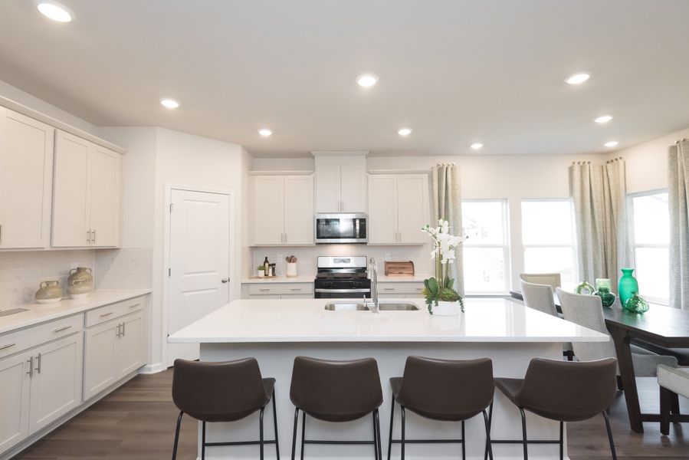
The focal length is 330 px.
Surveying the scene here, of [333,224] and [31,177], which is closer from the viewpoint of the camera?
[31,177]

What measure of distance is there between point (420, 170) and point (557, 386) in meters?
3.58

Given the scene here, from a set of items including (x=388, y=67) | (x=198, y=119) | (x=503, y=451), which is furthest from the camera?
(x=198, y=119)

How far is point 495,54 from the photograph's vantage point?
2.33 m

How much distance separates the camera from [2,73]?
251 cm

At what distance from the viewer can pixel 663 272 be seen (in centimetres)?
430

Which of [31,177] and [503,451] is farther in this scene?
[31,177]

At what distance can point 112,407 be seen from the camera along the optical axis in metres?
2.84

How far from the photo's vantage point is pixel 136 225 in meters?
3.65

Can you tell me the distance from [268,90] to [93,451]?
2945 mm

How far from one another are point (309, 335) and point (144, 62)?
2257 mm

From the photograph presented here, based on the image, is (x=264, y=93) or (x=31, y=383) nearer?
(x=31, y=383)

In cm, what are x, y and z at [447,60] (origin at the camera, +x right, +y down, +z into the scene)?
(75, -122, 240)

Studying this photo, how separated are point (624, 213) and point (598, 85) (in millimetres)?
2758

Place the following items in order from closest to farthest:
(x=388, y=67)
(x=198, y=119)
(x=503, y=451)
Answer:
(x=503, y=451) < (x=388, y=67) < (x=198, y=119)

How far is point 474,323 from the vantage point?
2.02 meters

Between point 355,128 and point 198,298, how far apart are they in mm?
2712

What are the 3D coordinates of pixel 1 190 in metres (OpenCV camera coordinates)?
(-2.39, -0.27, 2.31)

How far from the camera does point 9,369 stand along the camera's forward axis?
205 centimetres

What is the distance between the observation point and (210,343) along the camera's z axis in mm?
2041

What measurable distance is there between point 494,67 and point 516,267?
3.35 metres

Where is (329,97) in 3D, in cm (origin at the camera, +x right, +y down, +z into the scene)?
(-13, -119, 300)

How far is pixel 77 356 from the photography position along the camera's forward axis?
2625mm
